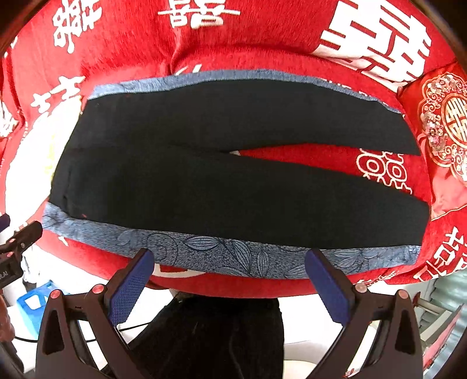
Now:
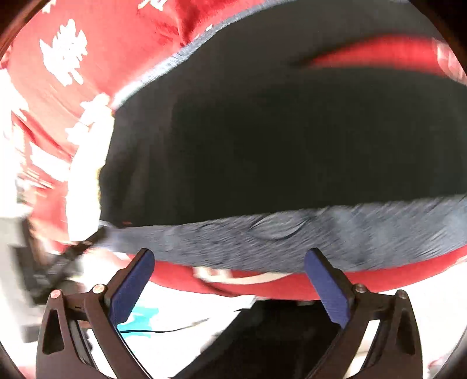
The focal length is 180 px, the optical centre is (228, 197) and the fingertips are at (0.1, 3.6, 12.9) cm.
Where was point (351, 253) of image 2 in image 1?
[243, 266]
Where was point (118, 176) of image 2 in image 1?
[80, 169]
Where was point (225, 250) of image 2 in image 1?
[165, 252]
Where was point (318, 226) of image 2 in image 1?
[225, 247]
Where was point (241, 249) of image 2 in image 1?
[177, 252]
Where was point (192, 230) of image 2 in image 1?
[145, 235]
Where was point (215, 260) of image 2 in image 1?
[156, 258]
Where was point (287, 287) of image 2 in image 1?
[198, 284]
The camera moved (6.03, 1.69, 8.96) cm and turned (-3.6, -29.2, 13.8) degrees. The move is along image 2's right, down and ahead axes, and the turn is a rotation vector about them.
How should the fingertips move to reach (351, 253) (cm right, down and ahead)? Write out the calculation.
Match in image 1: (243, 266)
Lens distortion: too large to triangulate
Estimated depth: about 11.2 cm
Right of the camera: about 9.7 cm
Down from the camera: about 4.4 cm
From the fingertips = (right, down, depth) - fingertips = (9.7, 4.4, 11.2) - (0.1, 3.6, 12.9) = (9.6, 0.8, -1.7) cm
Between the fingers? no
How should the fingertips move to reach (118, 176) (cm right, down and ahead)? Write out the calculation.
Match in image 1: (80, 169)
Lens distortion: too large to triangulate
Estimated depth: about 26.3 cm
Right of the camera: about -18.6 cm
Down from the camera: about -3.6 cm
From the fingertips = (right, down, depth) - fingertips = (-18.6, -3.6, 26.3) - (0.1, 3.6, 12.9) = (-18.7, -7.2, 13.4) cm
Between the fingers? no
